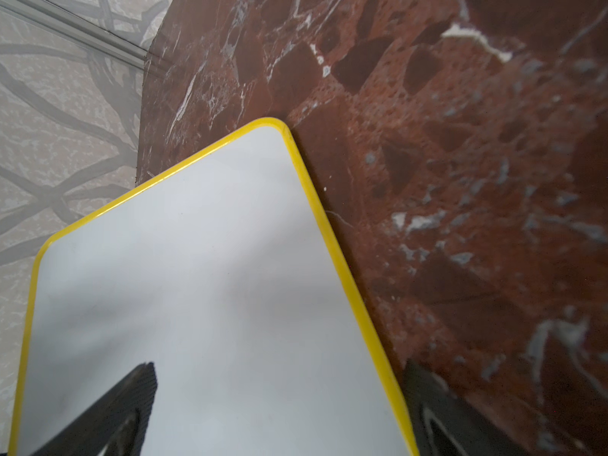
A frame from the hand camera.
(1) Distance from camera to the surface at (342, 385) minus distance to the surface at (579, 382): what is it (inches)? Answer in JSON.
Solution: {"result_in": 1.3}
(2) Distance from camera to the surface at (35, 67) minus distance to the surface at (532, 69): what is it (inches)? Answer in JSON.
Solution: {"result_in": 12.1}
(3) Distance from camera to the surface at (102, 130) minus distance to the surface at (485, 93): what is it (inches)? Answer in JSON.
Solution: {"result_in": 14.4}
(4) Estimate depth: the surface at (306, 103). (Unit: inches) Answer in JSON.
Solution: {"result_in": 6.0}
